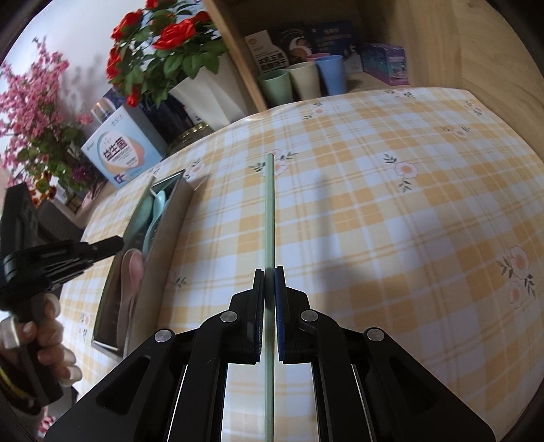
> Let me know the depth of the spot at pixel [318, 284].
17.0 centimetres
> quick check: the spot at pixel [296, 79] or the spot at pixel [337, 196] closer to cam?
the spot at pixel [337, 196]
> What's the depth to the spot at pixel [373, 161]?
22.9 centimetres
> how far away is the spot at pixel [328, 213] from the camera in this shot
21.0 centimetres
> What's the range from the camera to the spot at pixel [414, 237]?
15.7 centimetres
